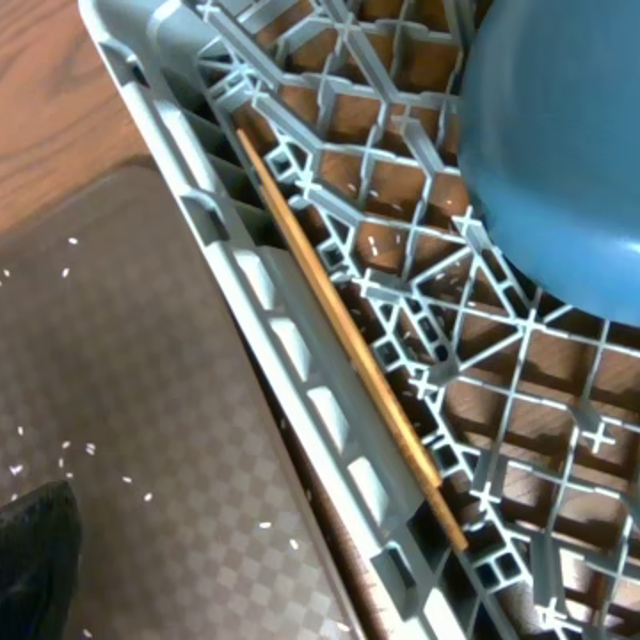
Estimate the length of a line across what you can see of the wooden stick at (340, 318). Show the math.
True size: about 27.4 cm
Edge pixels: (238, 130), (465, 546)
Size in the image = sqrt((465 - 238)^2 + (546 - 130)^2) = 474 px
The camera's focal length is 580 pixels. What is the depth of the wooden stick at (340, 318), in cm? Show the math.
Distance = focal length * true size / size in the image = 580 * 27.4 / 474 = 33.5 cm
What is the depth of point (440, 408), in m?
0.324
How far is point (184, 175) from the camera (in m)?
0.277
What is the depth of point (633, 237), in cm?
22.3
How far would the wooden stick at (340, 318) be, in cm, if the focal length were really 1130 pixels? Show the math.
Distance = focal length * true size / size in the image = 1130 * 27.4 / 474 = 65.3 cm
